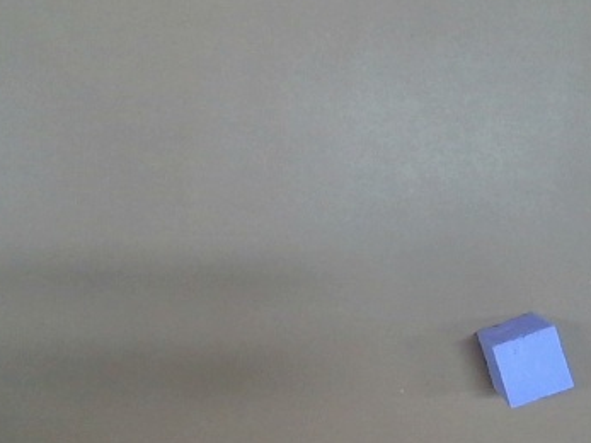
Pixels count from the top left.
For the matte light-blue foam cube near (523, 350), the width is 6.6 cm.
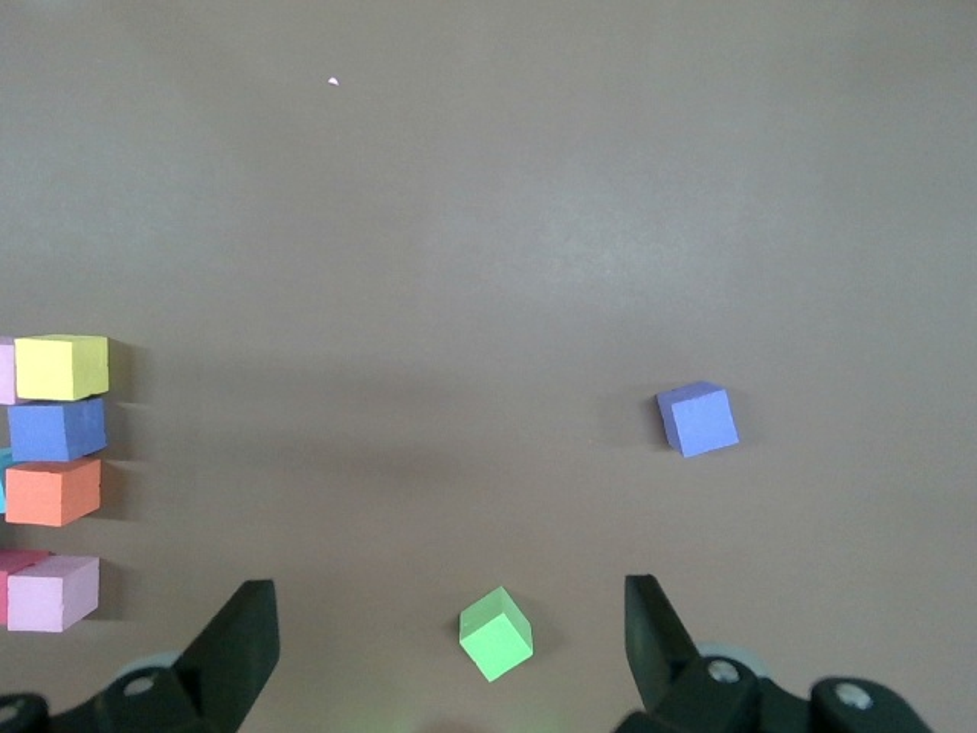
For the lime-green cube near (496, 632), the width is 7.6 cm.
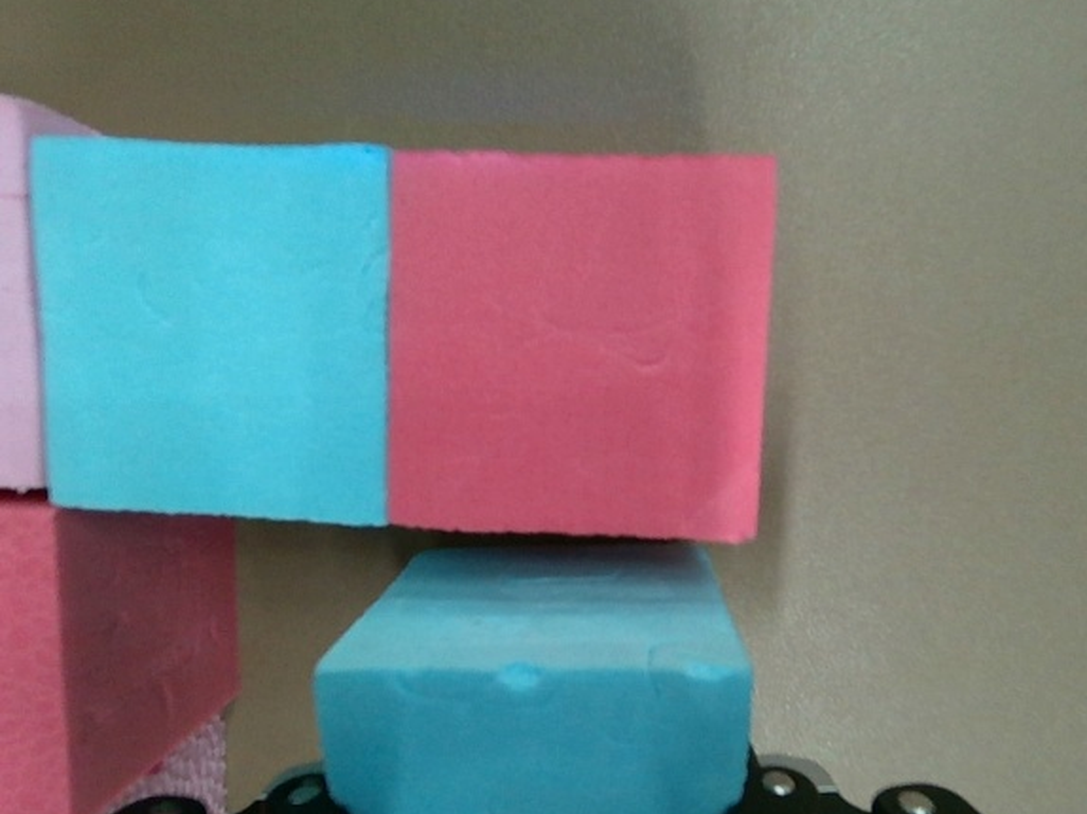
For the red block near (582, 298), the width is 5.7 cm.
